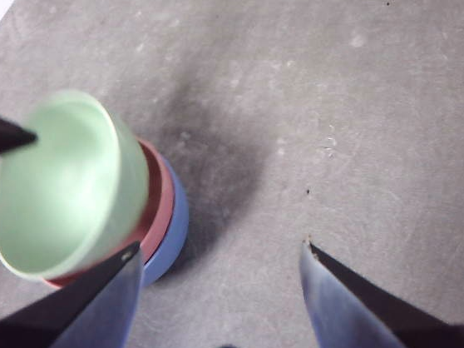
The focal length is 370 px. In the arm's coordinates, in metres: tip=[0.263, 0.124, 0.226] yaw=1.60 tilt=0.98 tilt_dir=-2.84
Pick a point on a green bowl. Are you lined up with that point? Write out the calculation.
Green bowl: pixel (62, 188)
Spot straight below the gripper: (315, 344)
Error right in the image: about -0.183 m
Error up in the image: about 0.114 m
Image right, in the arm's axes = (cos(yaw), sin(yaw)) = (cos(1.60), sin(1.60)) = (-0.029, 1.000)
Image up, in the arm's axes = (-sin(yaw), cos(yaw)) = (-1.000, -0.029)
Move = error right * image right + error up * image up = -0.183 * (-0.029, 1.000) + 0.114 * (-1.000, -0.029) = (-0.109, -0.186) m
Target = tip + move = (0.263, 0.124) + (-0.109, -0.186) = (0.154, -0.062) m
Length of the move = sqrt((-0.109)^2 + (-0.186)^2) = 0.216 m
Lined up (within 0.02 m)? 0.216 >= 0.02, so no
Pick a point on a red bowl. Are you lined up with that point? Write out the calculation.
Red bowl: pixel (160, 206)
Spot straight below the gripper: (315, 344)
Error right in the image: about -0.091 m
Error up in the image: about 0.088 m
Image right, in the arm's axes = (cos(yaw), sin(yaw)) = (cos(1.60), sin(1.60)) = (-0.029, 1.000)
Image up, in the arm's axes = (-sin(yaw), cos(yaw)) = (-1.000, -0.029)
Move = error right * image right + error up * image up = -0.091 * (-0.029, 1.000) + 0.088 * (-1.000, -0.029) = (-0.085, -0.094) m
Target = tip + move = (0.263, 0.124) + (-0.085, -0.094) = (0.178, 0.030) m
Length of the move = sqrt((-0.085)^2 + (-0.094)^2) = 0.127 m
Lined up (within 0.02 m)? 0.127 >= 0.02, so no
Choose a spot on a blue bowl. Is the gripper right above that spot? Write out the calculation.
Blue bowl: pixel (175, 230)
Spot straight below the gripper: (315, 344)
Error right in the image: about -0.097 m
Error up in the image: about 0.083 m
Image right, in the arm's axes = (cos(yaw), sin(yaw)) = (cos(1.60), sin(1.60)) = (-0.029, 1.000)
Image up, in the arm's axes = (-sin(yaw), cos(yaw)) = (-1.000, -0.029)
Move = error right * image right + error up * image up = -0.097 * (-0.029, 1.000) + 0.083 * (-1.000, -0.029) = (-0.080, -0.099) m
Target = tip + move = (0.263, 0.124) + (-0.080, -0.099) = (0.183, 0.025) m
Length of the move = sqrt((-0.080)^2 + (-0.099)^2) = 0.127 m
Lined up (within 0.02 m)? 0.127 >= 0.02, so no
